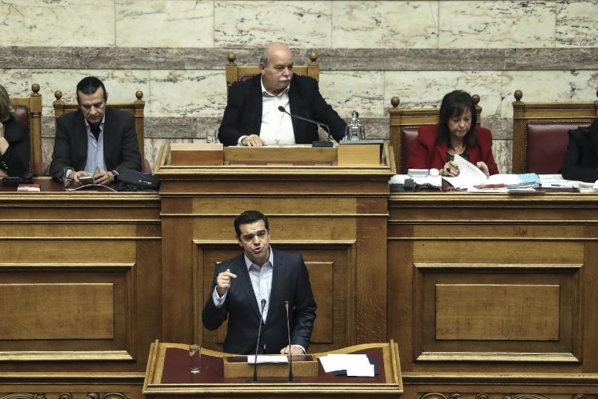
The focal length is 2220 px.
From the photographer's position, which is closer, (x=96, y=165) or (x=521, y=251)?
(x=521, y=251)

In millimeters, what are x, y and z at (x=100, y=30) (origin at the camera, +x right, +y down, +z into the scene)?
(-1386, -1181, 15532)

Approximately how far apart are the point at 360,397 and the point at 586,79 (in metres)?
7.84

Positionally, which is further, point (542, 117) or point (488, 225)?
point (542, 117)

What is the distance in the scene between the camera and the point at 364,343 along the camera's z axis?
9.77 m

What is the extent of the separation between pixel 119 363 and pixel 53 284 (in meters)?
0.46

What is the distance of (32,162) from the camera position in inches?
508

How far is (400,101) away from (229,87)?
3.08m

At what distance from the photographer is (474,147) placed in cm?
1159

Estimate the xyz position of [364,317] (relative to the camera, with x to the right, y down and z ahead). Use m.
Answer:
(0.29, 0.52, 9.75)

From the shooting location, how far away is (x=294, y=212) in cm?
972

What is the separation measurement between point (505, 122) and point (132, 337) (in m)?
6.13

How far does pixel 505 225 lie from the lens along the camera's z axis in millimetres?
9852

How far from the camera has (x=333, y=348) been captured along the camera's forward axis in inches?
388

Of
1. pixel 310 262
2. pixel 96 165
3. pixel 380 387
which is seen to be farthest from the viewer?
pixel 96 165

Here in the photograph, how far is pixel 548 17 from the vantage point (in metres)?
15.4

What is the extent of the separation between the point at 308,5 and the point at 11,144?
13.3ft

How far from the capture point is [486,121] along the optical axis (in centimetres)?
1552

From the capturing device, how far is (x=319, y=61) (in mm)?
15529

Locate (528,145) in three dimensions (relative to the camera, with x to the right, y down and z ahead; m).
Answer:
(1.30, -0.30, 12.57)

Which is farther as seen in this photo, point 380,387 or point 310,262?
point 310,262

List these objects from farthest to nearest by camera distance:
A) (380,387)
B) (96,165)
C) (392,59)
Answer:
(392,59), (96,165), (380,387)

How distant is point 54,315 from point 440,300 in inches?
68.0
